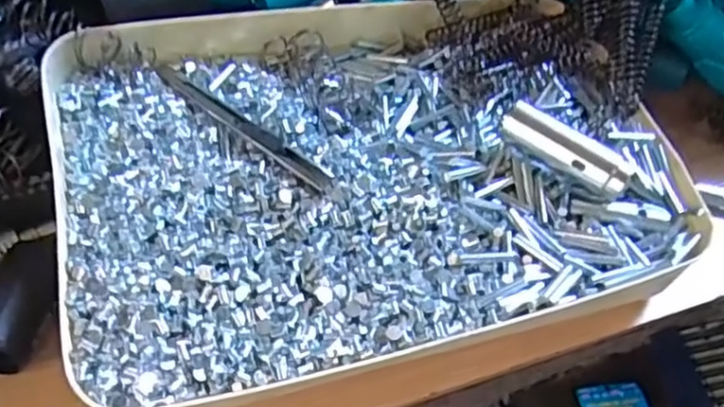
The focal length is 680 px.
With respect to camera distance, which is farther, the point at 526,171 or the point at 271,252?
the point at 526,171

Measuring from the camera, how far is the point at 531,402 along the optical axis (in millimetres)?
697

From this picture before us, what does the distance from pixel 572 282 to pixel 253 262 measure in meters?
0.16

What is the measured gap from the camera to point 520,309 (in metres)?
0.32

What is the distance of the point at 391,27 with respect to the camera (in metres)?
0.45

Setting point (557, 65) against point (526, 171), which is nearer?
point (526, 171)

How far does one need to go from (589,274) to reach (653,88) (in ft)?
0.71

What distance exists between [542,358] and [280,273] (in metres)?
0.15

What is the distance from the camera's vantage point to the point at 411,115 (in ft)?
1.34

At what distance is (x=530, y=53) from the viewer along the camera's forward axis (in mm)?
428

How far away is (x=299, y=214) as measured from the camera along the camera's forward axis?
33.9 centimetres

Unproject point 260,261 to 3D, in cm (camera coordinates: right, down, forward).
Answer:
(-4.8, 2.8, 32.0)

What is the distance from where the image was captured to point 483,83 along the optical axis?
420mm

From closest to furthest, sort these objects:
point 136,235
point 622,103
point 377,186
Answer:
1. point 136,235
2. point 377,186
3. point 622,103

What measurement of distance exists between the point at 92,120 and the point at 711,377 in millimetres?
557

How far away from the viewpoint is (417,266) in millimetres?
326

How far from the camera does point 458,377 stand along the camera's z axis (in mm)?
343

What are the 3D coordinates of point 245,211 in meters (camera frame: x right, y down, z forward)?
(-0.058, 0.004, 0.336)

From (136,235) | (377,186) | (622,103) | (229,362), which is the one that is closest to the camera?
(229,362)

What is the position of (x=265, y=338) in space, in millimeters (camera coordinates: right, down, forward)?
(-43, 60, 298)

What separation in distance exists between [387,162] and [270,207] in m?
0.07

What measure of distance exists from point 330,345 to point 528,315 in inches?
3.83
